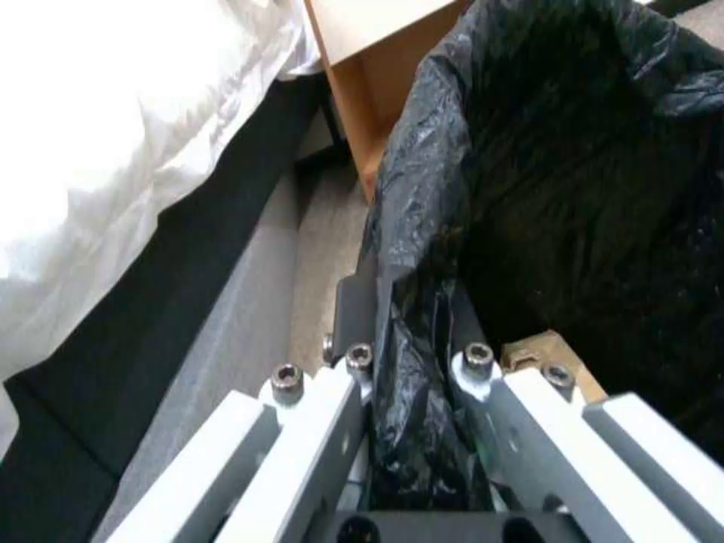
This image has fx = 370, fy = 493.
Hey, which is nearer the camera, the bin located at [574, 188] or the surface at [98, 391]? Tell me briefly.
The bin located at [574, 188], it seems.

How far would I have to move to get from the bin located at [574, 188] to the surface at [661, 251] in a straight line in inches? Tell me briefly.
Approximately 2in.

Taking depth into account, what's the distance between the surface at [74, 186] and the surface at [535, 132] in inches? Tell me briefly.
Estimated: 12in.

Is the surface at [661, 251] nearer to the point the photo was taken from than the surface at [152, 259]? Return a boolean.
true

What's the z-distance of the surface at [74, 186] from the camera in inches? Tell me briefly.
Roughly 11in.

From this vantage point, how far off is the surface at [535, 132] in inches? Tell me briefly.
The camera is 7in from the surface at [535, 132].

